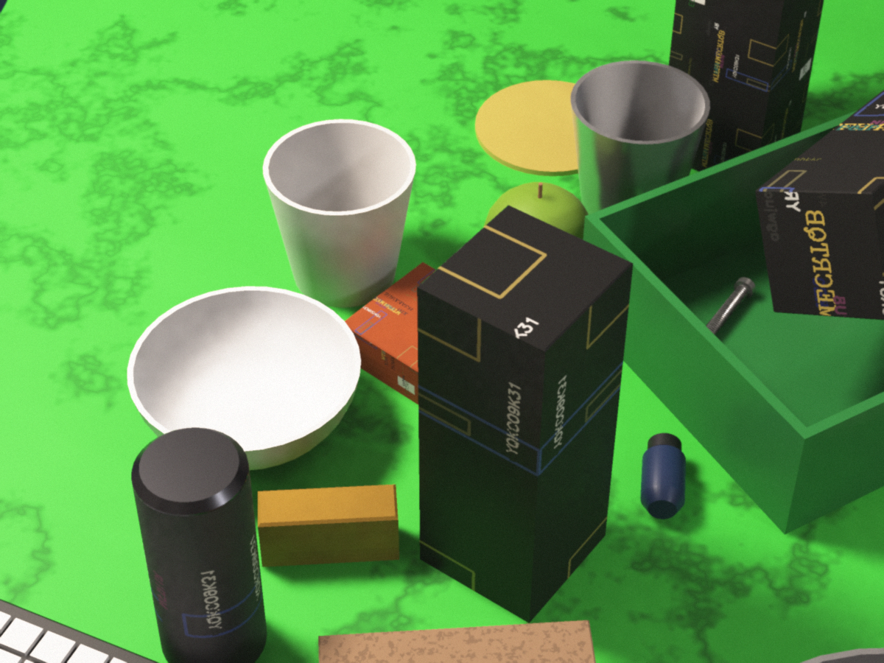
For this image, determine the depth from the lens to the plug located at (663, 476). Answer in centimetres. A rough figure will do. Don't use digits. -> ninety-five centimetres
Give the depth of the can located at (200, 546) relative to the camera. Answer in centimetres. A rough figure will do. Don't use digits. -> eighty centimetres
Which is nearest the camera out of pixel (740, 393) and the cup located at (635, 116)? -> pixel (740, 393)
